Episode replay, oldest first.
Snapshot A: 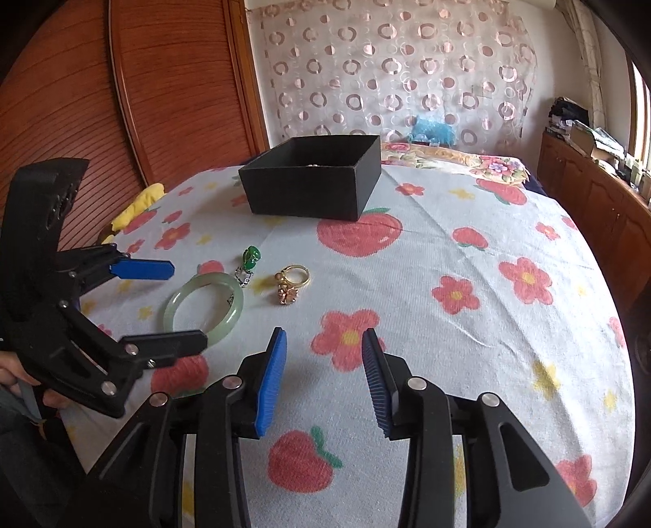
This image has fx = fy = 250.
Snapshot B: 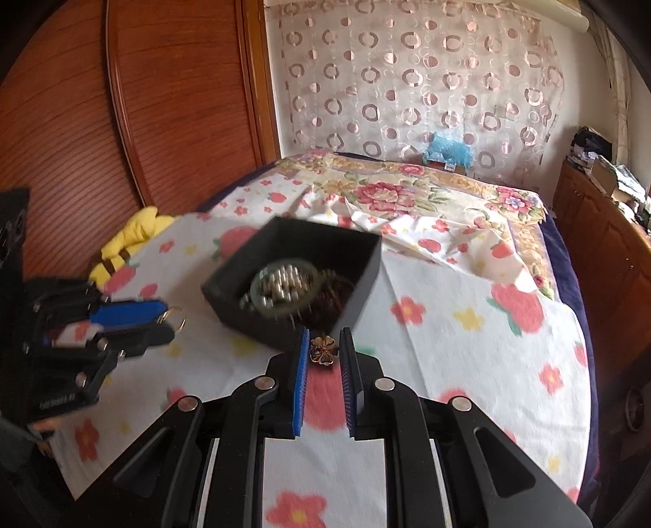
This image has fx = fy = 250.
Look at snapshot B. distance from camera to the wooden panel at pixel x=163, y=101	637 millimeters
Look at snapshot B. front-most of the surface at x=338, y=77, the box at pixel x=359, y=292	the box at pixel x=359, y=292
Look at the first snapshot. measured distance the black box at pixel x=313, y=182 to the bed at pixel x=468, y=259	152 millimeters
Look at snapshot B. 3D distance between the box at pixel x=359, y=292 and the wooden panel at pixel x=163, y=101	1029 millimeters
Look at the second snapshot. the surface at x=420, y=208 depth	919 millimeters
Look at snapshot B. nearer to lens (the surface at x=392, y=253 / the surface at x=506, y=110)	the surface at x=392, y=253
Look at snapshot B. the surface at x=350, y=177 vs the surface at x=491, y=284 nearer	the surface at x=491, y=284
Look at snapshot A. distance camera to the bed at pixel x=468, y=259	182 millimeters
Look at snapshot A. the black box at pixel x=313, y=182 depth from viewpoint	221 millimeters
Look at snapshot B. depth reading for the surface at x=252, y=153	1218 millimeters
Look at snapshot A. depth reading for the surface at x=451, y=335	138 millimeters
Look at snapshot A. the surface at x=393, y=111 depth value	1674 millimeters
